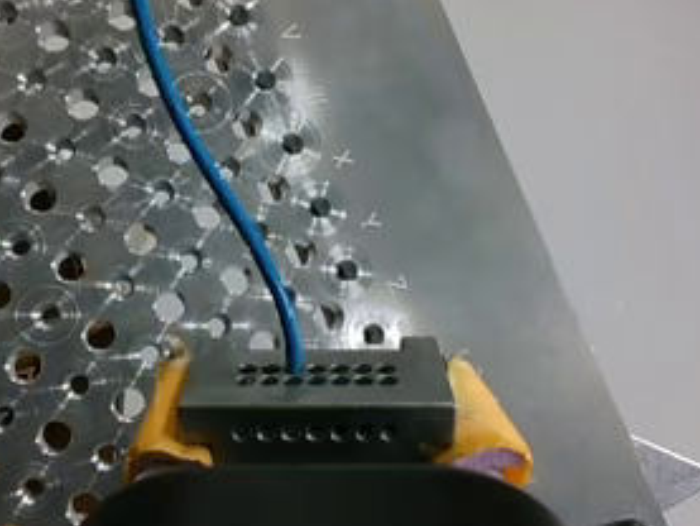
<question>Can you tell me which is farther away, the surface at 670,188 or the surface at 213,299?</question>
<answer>the surface at 670,188</answer>
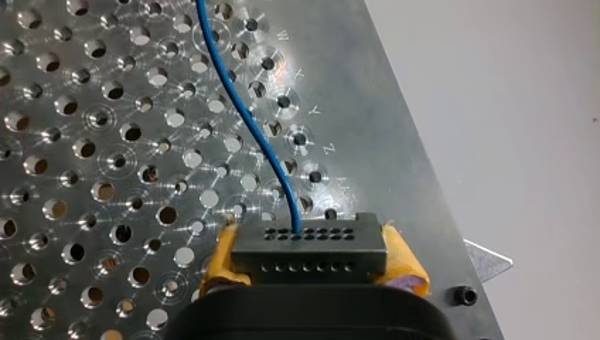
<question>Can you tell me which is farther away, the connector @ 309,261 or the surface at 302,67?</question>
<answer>the surface at 302,67</answer>
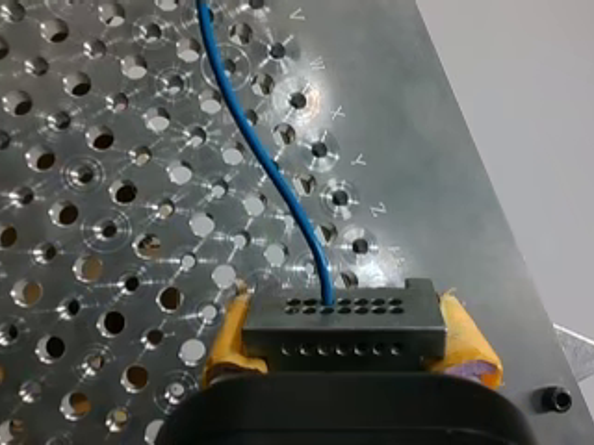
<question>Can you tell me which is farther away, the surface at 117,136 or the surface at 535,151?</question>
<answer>the surface at 535,151</answer>
